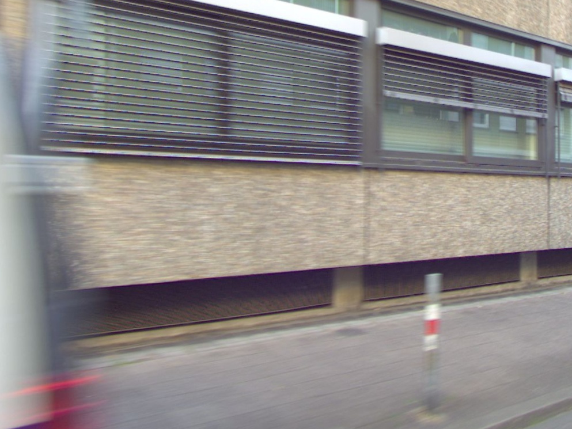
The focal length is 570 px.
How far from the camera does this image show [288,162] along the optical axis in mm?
5983

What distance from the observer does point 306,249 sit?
610 cm

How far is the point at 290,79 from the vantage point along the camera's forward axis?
614 cm

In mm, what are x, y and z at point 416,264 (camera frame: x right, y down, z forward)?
(1695, 633, 7330)

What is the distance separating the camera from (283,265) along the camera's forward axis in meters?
6.02

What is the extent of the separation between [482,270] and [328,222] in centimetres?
302

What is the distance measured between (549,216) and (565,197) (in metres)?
0.49

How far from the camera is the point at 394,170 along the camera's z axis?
6670 mm

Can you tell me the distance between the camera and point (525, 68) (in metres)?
7.72

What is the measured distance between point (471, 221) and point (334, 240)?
7.19 feet

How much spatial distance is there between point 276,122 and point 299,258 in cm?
140

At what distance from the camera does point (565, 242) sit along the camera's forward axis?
831 cm

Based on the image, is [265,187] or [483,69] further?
[483,69]

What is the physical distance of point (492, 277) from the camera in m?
8.06

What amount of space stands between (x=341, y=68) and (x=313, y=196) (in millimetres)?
1530

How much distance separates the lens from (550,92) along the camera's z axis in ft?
26.5

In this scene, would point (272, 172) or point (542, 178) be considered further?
point (542, 178)

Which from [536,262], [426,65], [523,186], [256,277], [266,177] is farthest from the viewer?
[536,262]

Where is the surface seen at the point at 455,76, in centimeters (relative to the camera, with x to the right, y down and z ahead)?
(215, -169, 699)

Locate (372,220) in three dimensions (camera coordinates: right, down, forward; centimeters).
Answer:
(100, 7, 654)

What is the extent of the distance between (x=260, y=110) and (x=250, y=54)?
0.58 m

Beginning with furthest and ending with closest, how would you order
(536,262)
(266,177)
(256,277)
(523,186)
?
(536,262) → (523,186) → (256,277) → (266,177)
